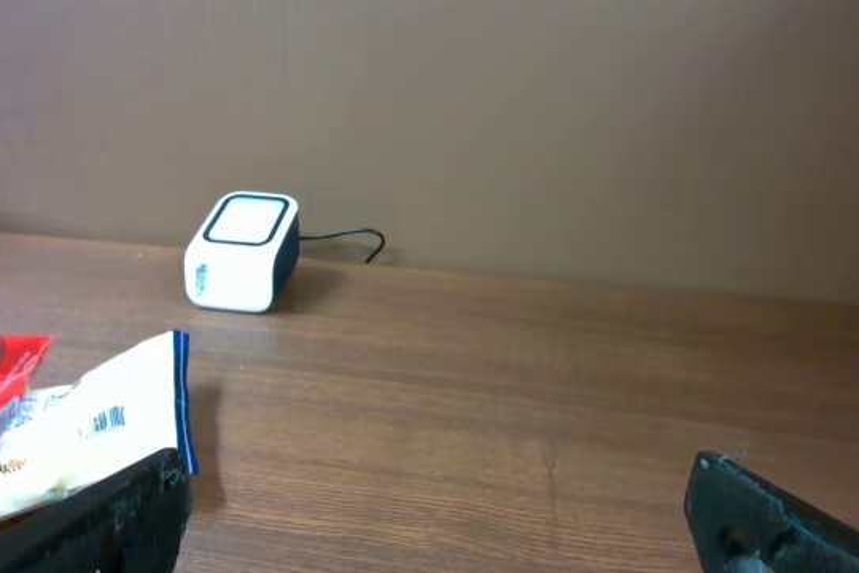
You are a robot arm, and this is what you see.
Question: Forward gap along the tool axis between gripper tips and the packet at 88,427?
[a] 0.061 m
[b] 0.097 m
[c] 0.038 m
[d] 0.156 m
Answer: [d]

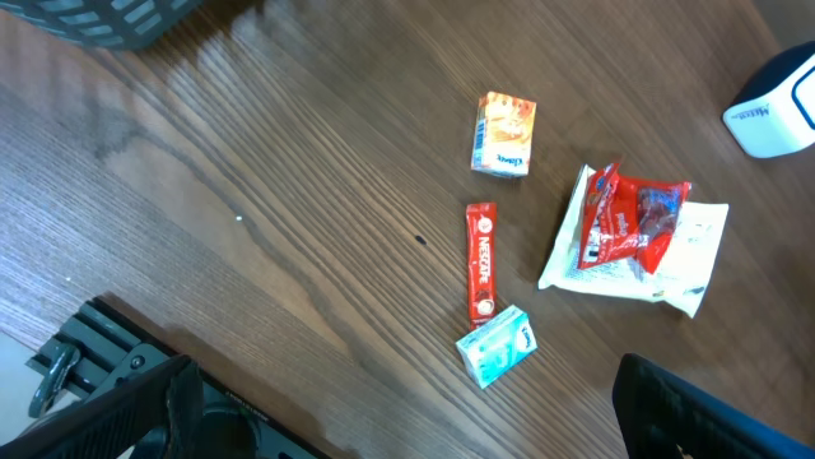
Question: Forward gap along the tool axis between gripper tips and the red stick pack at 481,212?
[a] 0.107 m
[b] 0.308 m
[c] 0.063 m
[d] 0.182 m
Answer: [b]

